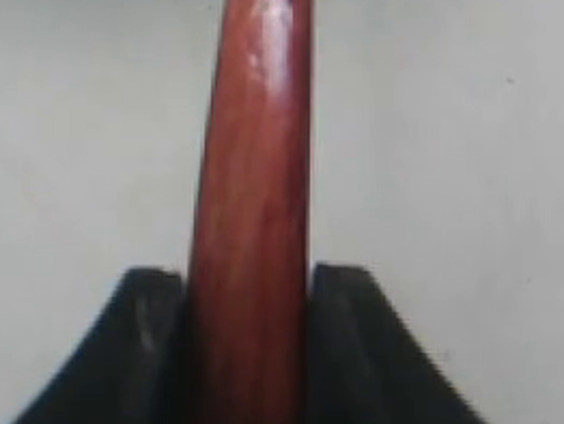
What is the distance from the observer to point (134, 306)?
0.105 metres

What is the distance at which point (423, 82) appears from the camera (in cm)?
27.7

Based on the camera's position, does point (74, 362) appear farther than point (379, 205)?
No

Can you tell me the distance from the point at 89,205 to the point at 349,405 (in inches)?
7.15

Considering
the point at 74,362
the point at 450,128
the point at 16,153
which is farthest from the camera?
the point at 450,128

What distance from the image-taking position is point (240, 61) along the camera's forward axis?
0.111 meters

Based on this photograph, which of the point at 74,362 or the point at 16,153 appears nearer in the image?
the point at 74,362

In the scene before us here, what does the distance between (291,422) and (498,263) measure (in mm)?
211

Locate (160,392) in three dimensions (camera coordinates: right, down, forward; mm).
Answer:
(-10, 15, 92)

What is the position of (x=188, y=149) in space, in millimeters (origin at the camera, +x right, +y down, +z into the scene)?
(-23, -16, 265)

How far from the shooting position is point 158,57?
0.826ft

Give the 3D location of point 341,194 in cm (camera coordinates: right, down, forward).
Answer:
(1.6, -0.5, 28.5)

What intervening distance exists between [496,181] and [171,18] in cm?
10.7

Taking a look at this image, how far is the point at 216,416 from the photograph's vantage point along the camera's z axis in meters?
0.108

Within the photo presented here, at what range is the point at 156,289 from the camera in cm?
10.9

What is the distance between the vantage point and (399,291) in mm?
306

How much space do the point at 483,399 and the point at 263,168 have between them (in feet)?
0.788

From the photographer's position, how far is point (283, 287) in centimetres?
10.9

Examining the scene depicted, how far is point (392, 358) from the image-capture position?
97mm

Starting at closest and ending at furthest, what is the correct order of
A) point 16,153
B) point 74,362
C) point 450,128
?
point 74,362
point 16,153
point 450,128

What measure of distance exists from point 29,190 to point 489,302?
0.139 metres
